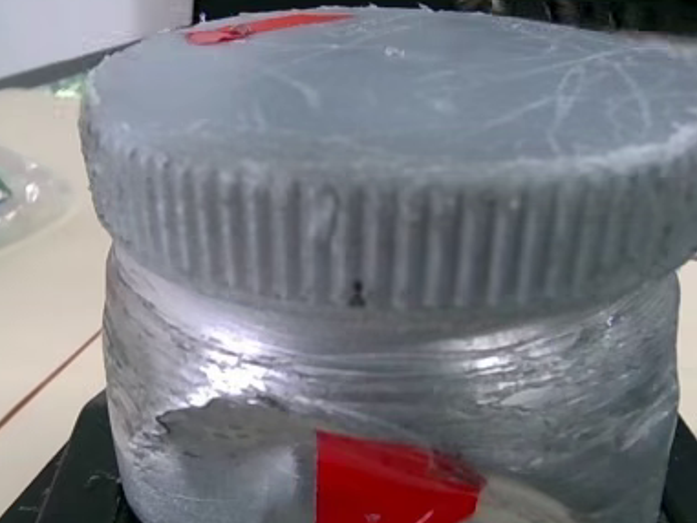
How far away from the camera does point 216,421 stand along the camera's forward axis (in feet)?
0.18

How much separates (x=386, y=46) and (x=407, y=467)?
3.9 centimetres

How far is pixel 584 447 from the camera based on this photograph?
0.06 metres

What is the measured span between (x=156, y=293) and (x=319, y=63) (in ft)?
0.08

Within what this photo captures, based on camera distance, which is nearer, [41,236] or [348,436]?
[348,436]

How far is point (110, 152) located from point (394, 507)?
0.112ft

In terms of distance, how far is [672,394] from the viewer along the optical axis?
0.204 ft

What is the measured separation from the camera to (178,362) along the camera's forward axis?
0.06m

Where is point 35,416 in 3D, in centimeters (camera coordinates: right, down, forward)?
(-13.5, 6.6, 29.7)

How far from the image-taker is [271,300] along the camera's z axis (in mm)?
51

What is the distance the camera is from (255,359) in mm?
53

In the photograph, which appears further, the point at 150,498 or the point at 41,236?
the point at 41,236

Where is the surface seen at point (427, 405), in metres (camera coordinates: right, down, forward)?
(0.006, 0.011, 0.053)

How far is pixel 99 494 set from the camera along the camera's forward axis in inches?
2.46

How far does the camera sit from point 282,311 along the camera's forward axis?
0.05 m

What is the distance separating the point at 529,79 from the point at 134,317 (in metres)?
0.04

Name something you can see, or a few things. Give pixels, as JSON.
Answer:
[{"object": "grey ribbed lid", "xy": [407, 139]}]
